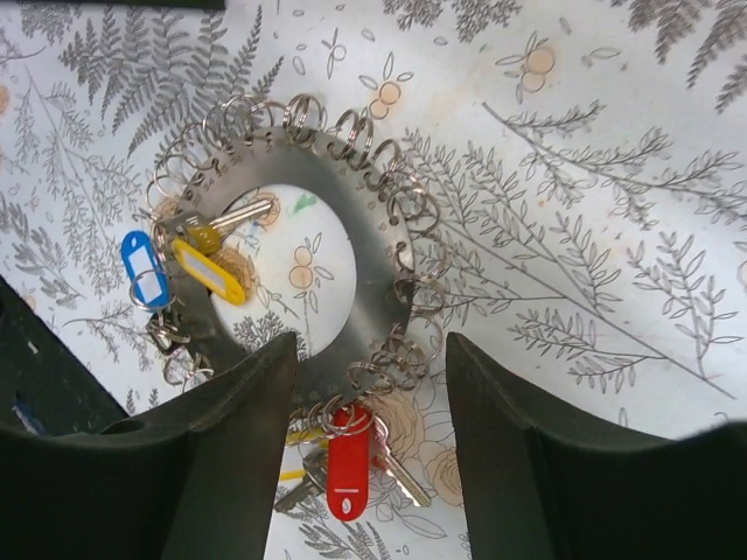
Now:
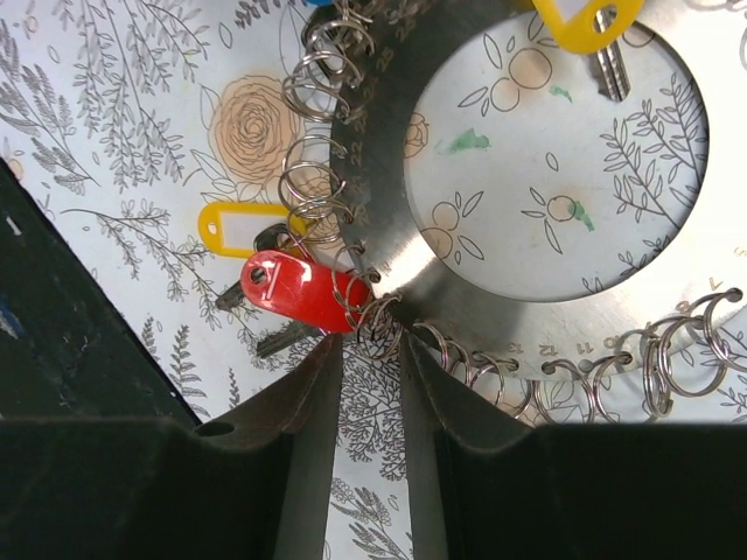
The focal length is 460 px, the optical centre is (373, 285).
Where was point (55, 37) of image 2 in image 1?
[50, 206]
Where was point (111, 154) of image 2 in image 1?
[91, 274]
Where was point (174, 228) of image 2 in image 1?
[138, 315]
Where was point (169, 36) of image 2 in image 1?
[118, 186]
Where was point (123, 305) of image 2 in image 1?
[111, 385]
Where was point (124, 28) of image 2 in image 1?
[90, 189]
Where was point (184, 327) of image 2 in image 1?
[154, 390]
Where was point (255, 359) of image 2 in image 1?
hidden
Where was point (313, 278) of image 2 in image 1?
moved
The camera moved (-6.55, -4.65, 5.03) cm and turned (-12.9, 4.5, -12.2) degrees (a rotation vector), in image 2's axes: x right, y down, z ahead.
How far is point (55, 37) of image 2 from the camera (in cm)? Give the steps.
In image 1: (50, 206)
Lens distortion: small
Without the rotation = (50, 206) rotated by (12.9, -4.5, 12.2) degrees = (0, 1)
Shift in x = 0 - 55 = -55 px
Pixels from centre = 0 - 373 = -373 px
Depth = (focal length · move right - pixels from centre · move ahead) / shift = (460 · (-6.55) - (-373) · 5.03) / (-55) = (-3013 - (-1876.19)) / (-55) = -1136.81 / (-55) = 20.7 cm
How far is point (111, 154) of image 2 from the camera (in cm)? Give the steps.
In image 1: (91, 274)
Lens distortion: small
Without the rotation = (91, 274) rotated by (12.9, -4.5, 12.2) degrees = (45, 94)
Shift in x = 45 - 111 = -66 px
Pixels from centre = 45 - 373 = -328 px
Depth = (focal length · move right - pixels from centre · move ahead) / shift = (460 · (-6.55) - (-328) · 5.03) / (-66) = (-3013 - (-1649.84)) / (-66) = -1363.16 / (-66) = 20.7 cm
